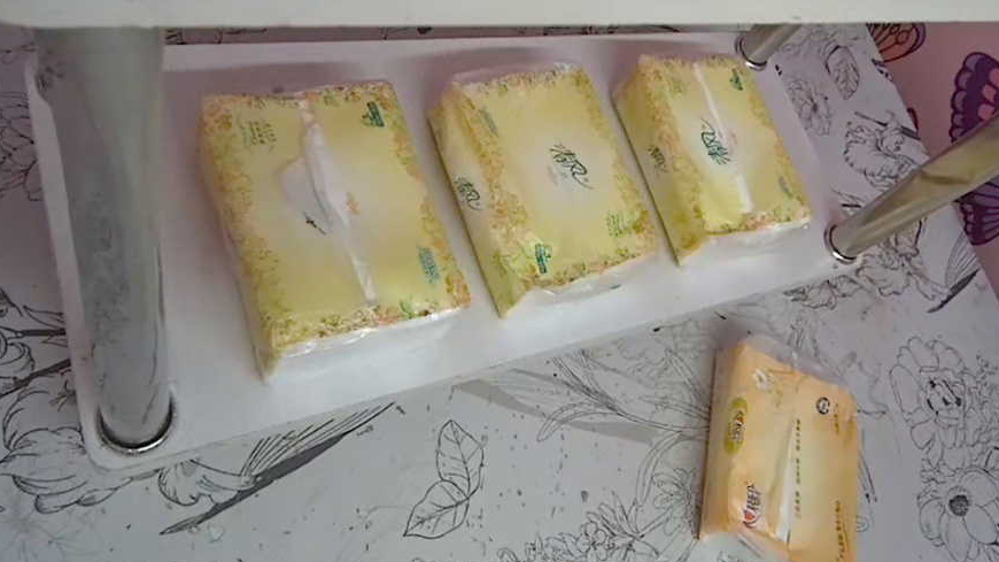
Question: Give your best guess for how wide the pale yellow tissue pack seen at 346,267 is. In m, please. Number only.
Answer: 0.092

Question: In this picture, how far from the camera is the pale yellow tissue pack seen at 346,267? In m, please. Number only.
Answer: 0.342

